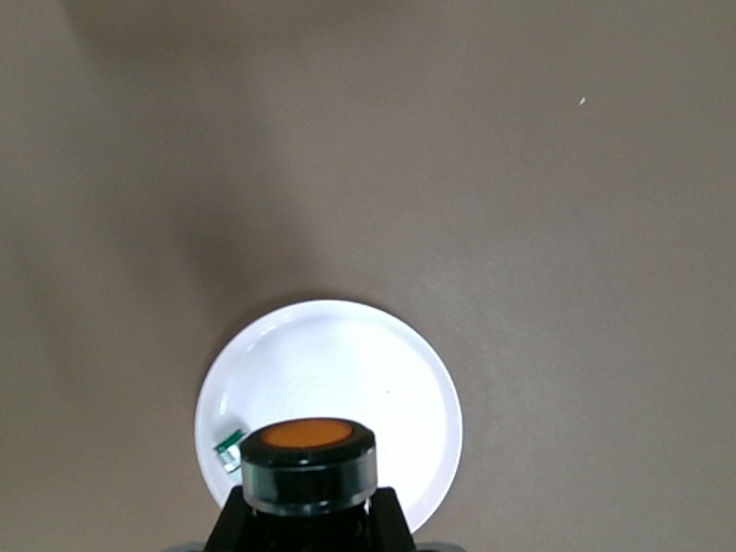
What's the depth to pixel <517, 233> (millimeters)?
408mm

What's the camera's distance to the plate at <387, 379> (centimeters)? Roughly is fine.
40cm

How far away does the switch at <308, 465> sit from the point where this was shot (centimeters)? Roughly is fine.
13cm

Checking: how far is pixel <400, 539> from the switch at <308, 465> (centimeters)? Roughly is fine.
3cm

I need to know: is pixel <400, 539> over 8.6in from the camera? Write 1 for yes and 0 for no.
0

